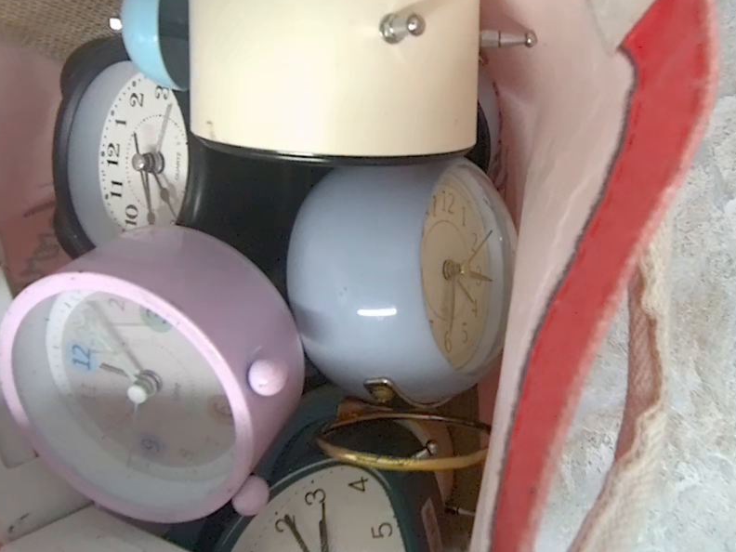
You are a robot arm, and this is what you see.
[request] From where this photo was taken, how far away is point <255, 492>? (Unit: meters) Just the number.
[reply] 0.222
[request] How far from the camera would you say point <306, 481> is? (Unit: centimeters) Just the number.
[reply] 23.0
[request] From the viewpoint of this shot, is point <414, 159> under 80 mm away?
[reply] no
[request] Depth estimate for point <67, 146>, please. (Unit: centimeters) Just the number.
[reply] 27.2
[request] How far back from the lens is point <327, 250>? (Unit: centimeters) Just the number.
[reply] 20.4
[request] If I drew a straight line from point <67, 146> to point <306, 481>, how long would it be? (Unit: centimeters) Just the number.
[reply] 15.2
